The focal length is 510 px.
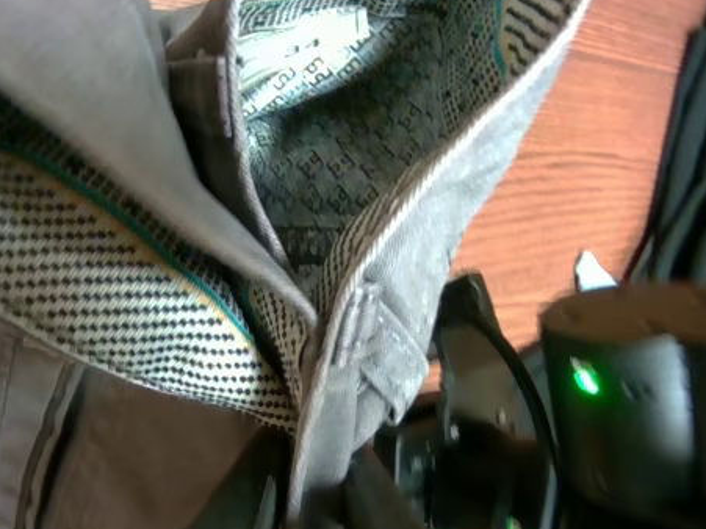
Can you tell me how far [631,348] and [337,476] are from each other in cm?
11.5

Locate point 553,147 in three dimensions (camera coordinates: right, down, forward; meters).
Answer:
(0.168, -0.098, 0.444)

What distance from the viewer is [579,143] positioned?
46.3cm

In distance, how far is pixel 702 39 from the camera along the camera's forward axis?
1.791 feet

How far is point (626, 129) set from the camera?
0.502 m

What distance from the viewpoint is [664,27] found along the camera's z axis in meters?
0.530

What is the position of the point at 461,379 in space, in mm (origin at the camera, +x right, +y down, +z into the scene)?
(50, 54, 243)

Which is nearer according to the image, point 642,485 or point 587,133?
point 642,485

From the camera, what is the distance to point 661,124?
53.3 cm

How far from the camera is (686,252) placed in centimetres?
51.4

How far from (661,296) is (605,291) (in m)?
0.018

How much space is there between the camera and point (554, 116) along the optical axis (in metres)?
0.443

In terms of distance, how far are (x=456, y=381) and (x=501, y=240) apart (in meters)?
0.199

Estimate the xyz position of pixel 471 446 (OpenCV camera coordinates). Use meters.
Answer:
(0.053, 0.082, 0.231)

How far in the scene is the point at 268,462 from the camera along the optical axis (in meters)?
0.076

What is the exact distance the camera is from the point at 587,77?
467mm

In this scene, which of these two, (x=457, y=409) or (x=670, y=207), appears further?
(x=670, y=207)

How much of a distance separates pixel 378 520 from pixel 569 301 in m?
0.149

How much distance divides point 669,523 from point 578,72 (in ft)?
1.305

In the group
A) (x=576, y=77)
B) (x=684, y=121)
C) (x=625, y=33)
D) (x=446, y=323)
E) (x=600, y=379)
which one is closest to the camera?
(x=600, y=379)

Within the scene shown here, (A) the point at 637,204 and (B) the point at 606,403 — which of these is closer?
(B) the point at 606,403

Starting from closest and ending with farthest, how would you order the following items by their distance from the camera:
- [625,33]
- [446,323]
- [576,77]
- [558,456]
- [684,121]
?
1. [558,456]
2. [446,323]
3. [576,77]
4. [625,33]
5. [684,121]

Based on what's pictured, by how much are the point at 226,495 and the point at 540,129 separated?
43.1 centimetres
